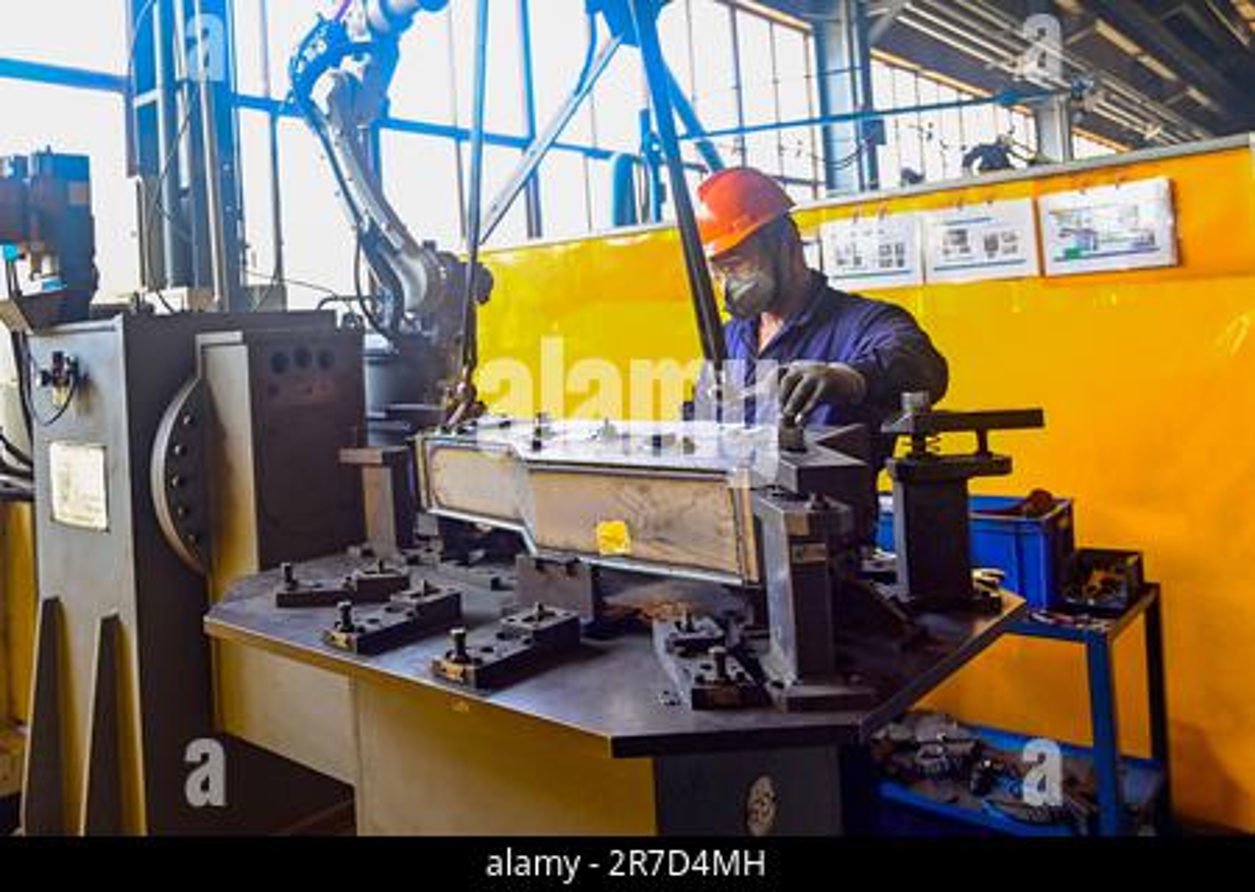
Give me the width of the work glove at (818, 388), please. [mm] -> Somewhere near 105 mm.
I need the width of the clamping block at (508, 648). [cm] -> It's about 13.1 cm across.
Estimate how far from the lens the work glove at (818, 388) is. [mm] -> Close to 3668 mm.
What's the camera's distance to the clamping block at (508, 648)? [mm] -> Around 3296 mm.
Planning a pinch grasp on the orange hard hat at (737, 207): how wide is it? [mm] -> My estimate is 218 mm.
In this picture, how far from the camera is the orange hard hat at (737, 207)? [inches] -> 181.4 in, roughly.
